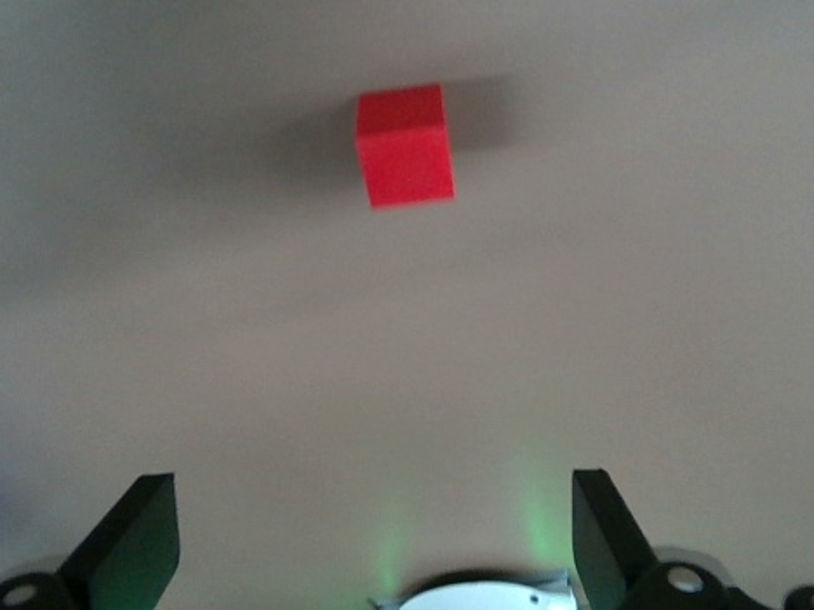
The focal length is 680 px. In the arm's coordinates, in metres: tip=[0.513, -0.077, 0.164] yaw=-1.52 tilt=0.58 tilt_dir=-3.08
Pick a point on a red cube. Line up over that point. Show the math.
Red cube: at (402, 124)
Where the gripper would land: (385, 167)
Gap right in the image ≈ 0.007 m
Gap up in the image ≈ 0.015 m
Image right, in the arm's axes = (cos(yaw), sin(yaw)) = (cos(-1.52), sin(-1.52)) = (0.051, -0.999)
Image up, in the arm's axes = (-sin(yaw), cos(yaw)) = (0.999, 0.051)
Move = gap right * image right + gap up * image up = 0.007 * (0.051, -0.999) + 0.015 * (0.999, 0.051) = (0.015, -0.006) m
Target = tip + move = (0.513, -0.077) + (0.015, -0.006) = (0.528, -0.083) m
Distance to move = sqrt(0.015^2 + (-0.006)^2) = 0.016 m
Lined up already (within 0.02 m)? 0.016 < 0.02, so yes
